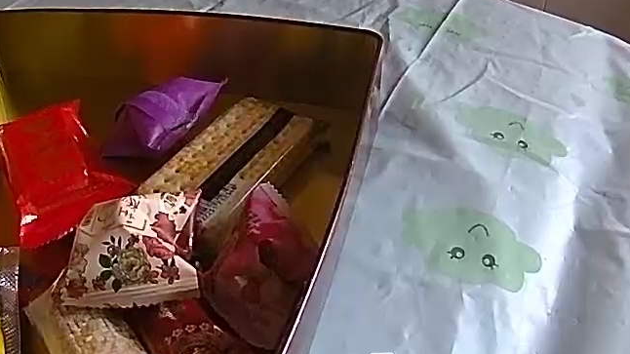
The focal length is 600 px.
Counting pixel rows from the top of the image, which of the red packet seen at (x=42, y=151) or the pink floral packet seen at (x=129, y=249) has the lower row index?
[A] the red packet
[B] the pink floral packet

A

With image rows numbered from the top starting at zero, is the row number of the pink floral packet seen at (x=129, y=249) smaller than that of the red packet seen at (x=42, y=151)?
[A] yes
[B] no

B

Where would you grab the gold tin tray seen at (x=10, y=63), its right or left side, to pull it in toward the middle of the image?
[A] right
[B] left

A

